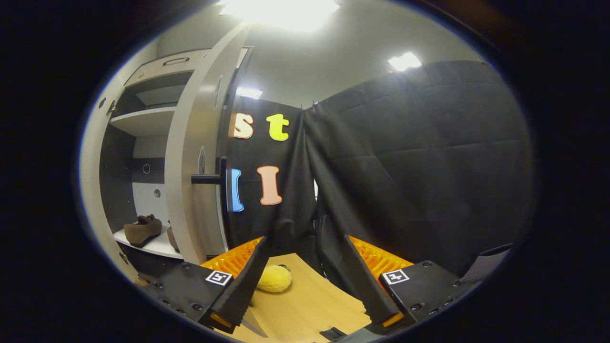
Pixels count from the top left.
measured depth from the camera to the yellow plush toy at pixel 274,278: 487 mm
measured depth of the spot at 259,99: 1111 mm
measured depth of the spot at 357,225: 822 mm
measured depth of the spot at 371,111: 736 mm
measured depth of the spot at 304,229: 1163 mm
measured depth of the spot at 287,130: 1253 mm
